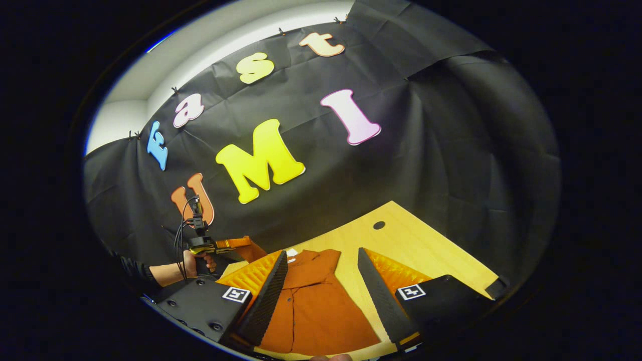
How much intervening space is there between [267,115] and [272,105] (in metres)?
0.065

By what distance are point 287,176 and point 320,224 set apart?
332 mm

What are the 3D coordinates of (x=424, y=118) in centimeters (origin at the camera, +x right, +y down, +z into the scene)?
(53.4, -39.4, 64.7)

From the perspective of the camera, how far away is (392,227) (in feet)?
2.009

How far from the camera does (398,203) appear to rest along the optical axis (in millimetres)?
796

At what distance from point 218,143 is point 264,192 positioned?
15.90 inches

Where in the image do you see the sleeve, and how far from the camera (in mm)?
[248,246], 520 mm

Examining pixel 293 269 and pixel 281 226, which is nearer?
pixel 293 269

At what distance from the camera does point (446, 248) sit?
1.160 ft

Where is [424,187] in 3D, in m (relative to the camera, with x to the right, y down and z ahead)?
(0.563, 0.020, 0.757)

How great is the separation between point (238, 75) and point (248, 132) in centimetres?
48.1

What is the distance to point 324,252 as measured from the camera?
0.641m

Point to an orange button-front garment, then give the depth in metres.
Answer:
(313,306), 0.379 metres

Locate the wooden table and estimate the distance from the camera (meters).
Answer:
(426,250), 0.402 meters

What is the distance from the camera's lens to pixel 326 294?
41.8cm

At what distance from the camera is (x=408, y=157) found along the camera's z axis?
721 millimetres

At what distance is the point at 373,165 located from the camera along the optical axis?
74.4 centimetres

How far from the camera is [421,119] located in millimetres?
651
